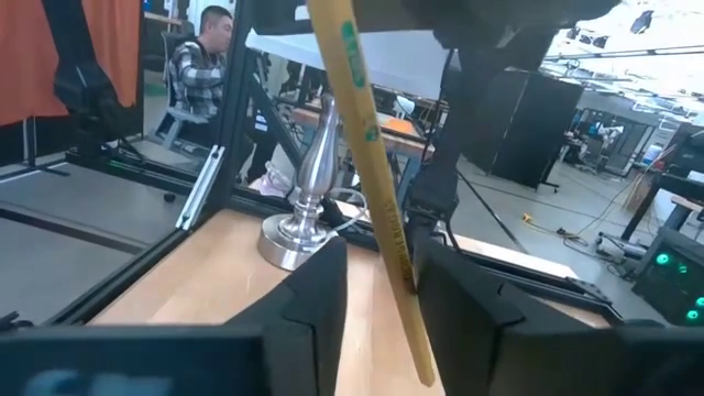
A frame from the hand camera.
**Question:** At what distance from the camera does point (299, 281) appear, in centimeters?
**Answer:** It's 7.6 cm away.

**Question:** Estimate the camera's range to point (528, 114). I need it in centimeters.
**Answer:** Roughly 521.3 cm from the viewpoint.

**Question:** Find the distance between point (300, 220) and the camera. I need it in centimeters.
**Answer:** Depth: 53.9 cm.

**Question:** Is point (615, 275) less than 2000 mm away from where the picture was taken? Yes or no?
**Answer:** no

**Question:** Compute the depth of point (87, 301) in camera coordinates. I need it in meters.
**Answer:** About 0.355 m from the camera.

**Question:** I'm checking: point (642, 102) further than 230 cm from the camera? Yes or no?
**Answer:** yes

